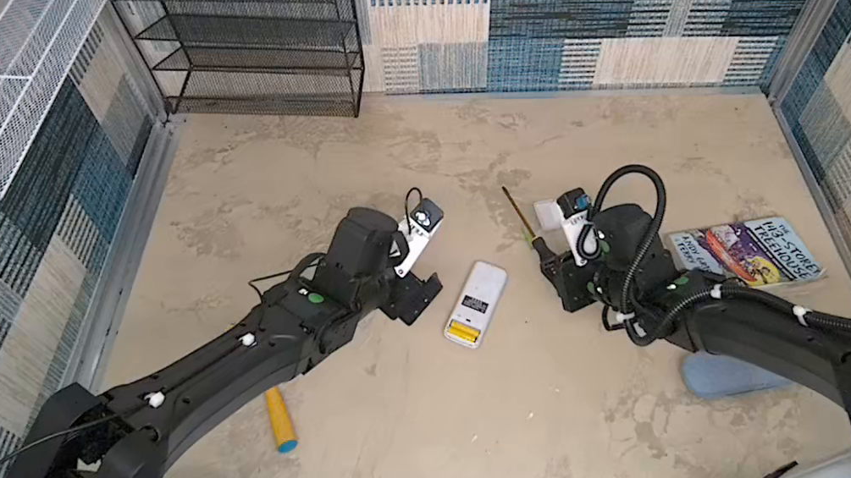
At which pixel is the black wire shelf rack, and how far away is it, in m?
(226, 19), 1.130 m
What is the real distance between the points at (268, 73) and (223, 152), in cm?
19.5
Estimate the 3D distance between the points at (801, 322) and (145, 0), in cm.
106.4
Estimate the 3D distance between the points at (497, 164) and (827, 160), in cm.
57.9
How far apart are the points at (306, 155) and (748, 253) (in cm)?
74.8
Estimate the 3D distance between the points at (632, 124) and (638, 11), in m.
0.206
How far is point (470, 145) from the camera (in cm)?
116.5
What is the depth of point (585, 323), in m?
0.943
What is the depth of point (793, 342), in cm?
53.3
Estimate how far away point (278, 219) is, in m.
1.067
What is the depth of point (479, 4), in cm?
112.9
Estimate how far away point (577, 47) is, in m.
1.205
